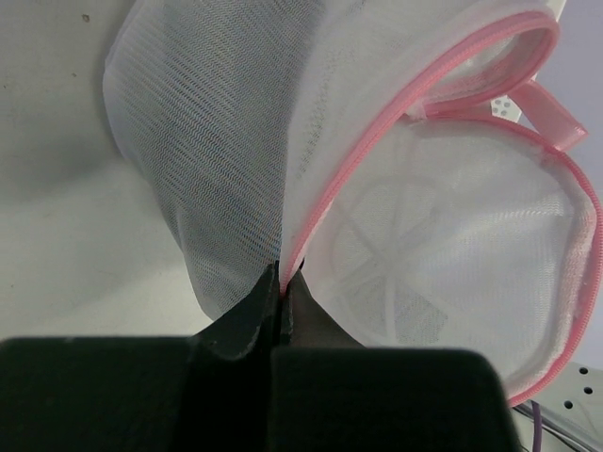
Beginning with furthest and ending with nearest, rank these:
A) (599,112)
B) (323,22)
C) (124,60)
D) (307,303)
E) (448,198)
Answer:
(599,112) → (448,198) → (124,60) → (323,22) → (307,303)

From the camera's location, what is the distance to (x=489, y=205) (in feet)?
0.562

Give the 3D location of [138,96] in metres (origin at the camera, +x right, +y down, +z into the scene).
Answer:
(-0.067, -0.055, 0.153)

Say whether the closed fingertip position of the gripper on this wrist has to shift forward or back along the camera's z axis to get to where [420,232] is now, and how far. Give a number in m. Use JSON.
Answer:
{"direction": "forward", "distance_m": 0.028}

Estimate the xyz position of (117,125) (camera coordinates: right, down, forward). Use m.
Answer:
(-0.081, -0.046, 0.163)

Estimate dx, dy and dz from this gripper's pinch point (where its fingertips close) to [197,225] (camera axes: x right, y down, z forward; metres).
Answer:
(-0.036, -0.019, 0.002)

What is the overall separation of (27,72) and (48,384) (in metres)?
0.155

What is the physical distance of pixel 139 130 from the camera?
0.156 meters

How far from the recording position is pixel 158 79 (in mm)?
148

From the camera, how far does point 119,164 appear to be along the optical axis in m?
0.184

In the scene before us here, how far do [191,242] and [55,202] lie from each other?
0.235 ft

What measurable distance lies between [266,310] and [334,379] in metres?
0.067

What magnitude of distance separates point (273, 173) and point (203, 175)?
3.0cm

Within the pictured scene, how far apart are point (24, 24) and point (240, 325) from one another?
139mm

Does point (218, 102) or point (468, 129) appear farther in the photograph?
point (468, 129)

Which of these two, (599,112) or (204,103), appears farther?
(599,112)

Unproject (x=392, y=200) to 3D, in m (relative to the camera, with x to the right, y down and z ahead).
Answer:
(0.044, -0.014, 0.177)

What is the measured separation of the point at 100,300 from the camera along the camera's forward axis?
0.211m

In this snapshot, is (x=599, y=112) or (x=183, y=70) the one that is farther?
(x=599, y=112)

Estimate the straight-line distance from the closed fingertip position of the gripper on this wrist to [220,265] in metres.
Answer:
0.026

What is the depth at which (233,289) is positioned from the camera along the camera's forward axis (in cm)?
15.0

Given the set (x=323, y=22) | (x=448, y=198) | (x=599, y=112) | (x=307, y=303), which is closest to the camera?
(x=307, y=303)

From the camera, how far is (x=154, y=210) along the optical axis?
8.41 inches

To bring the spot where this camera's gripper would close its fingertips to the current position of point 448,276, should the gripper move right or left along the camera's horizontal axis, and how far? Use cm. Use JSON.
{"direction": "right", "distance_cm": 7.7}

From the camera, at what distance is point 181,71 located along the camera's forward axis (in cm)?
14.5

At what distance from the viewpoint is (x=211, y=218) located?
148 mm

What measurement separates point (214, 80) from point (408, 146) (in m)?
0.091
